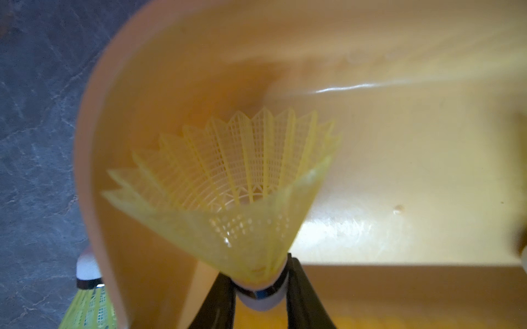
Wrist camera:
**Question:** How much space is there between your fingertips and the shuttlecock at x=90, y=313?
**Answer:** 5 inches

